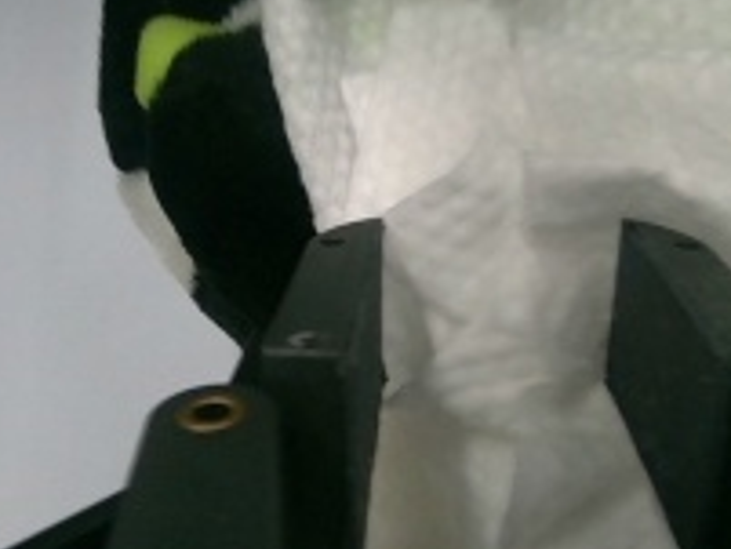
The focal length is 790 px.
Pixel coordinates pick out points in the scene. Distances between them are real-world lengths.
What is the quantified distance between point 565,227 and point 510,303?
0.010m

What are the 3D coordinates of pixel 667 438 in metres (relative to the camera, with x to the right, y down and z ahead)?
(0.029, 0.016, 0.075)

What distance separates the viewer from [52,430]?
8.90 inches

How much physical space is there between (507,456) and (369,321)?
25 mm

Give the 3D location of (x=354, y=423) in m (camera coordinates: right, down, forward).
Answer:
(-0.001, 0.013, 0.070)

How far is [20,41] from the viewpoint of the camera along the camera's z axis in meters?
0.280

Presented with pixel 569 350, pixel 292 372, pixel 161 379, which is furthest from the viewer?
pixel 161 379

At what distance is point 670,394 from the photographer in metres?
0.073

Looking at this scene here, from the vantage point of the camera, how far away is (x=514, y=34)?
91mm

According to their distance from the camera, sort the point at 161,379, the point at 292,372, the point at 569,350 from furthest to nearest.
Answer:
1. the point at 161,379
2. the point at 569,350
3. the point at 292,372

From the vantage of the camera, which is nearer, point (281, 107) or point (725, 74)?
point (725, 74)

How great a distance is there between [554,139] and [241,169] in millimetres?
54

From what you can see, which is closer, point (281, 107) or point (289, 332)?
point (289, 332)

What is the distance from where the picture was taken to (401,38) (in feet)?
0.323

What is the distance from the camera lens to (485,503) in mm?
97

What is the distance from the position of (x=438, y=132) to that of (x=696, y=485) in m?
0.046

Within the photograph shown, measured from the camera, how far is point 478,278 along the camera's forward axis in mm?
88

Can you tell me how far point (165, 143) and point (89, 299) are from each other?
12.9 cm

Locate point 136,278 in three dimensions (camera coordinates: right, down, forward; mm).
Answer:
(-68, 1, 243)

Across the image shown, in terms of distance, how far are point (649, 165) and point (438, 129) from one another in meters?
0.024

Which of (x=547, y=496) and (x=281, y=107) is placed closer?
(x=547, y=496)

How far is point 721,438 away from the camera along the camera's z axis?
66 millimetres

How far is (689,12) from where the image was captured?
0.086m
